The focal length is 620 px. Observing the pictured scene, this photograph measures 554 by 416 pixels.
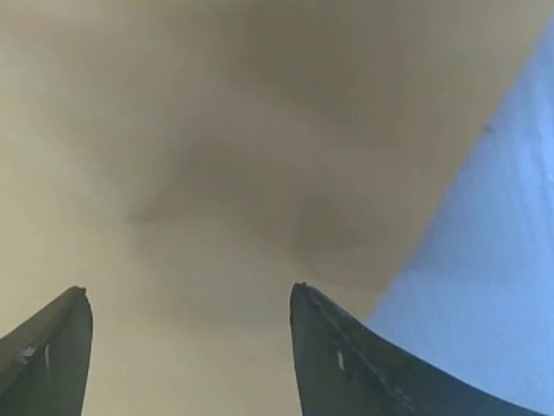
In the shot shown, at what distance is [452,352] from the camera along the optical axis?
0.547 feet

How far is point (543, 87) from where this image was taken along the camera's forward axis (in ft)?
0.436

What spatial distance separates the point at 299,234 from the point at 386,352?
0.062 m

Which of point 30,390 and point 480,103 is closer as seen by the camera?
point 30,390

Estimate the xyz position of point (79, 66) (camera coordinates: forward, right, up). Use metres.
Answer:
(0.154, -0.051, 0.036)

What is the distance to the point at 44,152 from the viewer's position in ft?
0.553

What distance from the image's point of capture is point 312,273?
16.6 centimetres

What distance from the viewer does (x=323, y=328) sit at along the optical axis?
0.116 meters

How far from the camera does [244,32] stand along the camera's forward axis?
0.462 ft

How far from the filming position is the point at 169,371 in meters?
0.196

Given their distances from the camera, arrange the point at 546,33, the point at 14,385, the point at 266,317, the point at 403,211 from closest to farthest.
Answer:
the point at 14,385 < the point at 546,33 < the point at 403,211 < the point at 266,317

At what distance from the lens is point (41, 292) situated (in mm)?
194

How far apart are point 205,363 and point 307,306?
70 mm

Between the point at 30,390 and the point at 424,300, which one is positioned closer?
the point at 30,390

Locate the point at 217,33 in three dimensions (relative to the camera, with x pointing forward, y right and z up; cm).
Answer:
(14.2, -1.4, 4.0)

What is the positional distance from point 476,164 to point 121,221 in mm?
94

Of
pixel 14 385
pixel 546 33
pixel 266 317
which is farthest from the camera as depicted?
pixel 266 317

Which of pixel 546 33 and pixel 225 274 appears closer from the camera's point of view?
pixel 546 33

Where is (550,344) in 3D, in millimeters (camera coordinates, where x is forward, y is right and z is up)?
(159, 66, -34)

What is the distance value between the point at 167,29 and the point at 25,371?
0.290 ft

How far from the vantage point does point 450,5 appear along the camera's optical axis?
130 millimetres

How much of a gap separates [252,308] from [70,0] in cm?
9.5

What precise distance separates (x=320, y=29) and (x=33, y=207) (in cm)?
10.0
